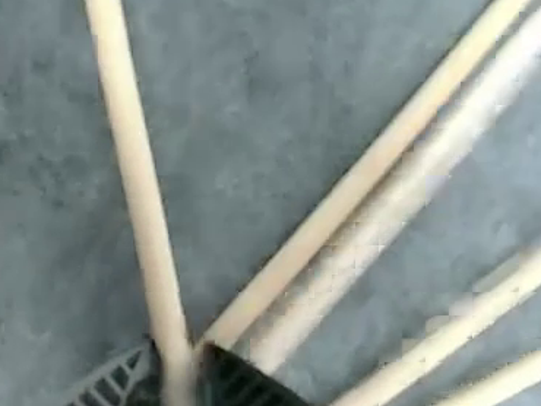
**Taking depth into account, what's the distance between the spot at pixel <5, 298> and the spot at pixel <228, 364> in centimetres?**
About 4.3cm.

**Depth estimate for the spot at pixel <35, 154>, please. In centimetres, please.**
About 11.4cm.

**What's the range from the camera to the spot at pixel <5, 298> in centimetres?**
About 11.8cm.

**Camera-to-spot at pixel <10, 314> range in centimetres?**
About 11.9cm.

**What's the depth to the spot at pixel <12, 338> in centimetres?**
About 11.9cm.

**Between the spot at pixel <35, 154> and the spot at pixel <130, 389>, how far is it in centimetres?**
About 4.4cm.

**Give me the range from the camera to the spot at pixel <130, 389>. In centimetres, please.**
About 10.6cm.

